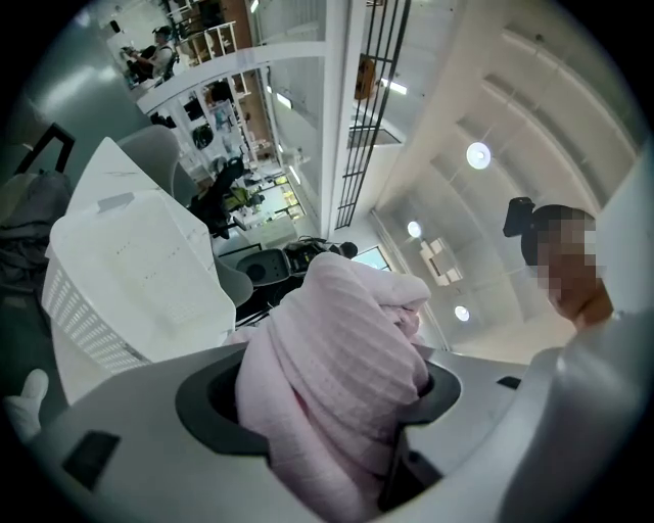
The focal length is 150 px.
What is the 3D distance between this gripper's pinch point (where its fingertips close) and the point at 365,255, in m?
6.28

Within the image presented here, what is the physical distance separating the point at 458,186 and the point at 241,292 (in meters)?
5.74

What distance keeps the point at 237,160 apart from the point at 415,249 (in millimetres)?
6180

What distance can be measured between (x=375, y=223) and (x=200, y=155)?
5973 millimetres

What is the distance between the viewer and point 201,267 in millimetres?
328

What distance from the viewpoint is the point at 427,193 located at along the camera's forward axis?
455.2 centimetres

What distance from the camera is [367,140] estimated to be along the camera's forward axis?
3.00 metres

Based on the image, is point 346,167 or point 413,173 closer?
point 346,167

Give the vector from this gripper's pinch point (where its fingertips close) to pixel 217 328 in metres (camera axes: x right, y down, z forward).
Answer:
(-0.288, 0.109, 0.223)

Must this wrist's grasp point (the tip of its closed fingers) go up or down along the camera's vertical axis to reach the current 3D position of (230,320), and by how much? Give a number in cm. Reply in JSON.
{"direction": "down", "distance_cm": 9.5}

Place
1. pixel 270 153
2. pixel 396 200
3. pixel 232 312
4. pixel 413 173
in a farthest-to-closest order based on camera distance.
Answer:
pixel 396 200 > pixel 413 173 > pixel 270 153 > pixel 232 312

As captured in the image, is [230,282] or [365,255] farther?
[365,255]

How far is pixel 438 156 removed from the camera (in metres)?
3.64

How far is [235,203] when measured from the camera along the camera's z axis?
2.08m

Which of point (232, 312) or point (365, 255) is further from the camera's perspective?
point (365, 255)

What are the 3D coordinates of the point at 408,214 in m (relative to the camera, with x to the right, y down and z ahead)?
(3.273, -2.053, 5.645)

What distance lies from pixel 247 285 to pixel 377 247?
19.342 ft

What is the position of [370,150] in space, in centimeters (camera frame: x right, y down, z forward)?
(107.9, -282.7, 324.5)

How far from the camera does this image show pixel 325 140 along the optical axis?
2462 mm

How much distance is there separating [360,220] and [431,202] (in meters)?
2.91

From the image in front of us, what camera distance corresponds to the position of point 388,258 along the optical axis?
6051mm

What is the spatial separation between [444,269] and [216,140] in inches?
247.87

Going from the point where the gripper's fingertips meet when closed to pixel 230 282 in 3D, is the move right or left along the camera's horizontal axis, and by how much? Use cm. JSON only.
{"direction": "left", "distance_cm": 70.5}

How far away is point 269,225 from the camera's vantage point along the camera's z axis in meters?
5.76

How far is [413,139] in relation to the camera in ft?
10.67

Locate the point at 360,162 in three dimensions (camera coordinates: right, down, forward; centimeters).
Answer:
(87.5, -266.8, 357.2)

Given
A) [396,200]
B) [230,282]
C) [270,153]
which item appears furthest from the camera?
[396,200]
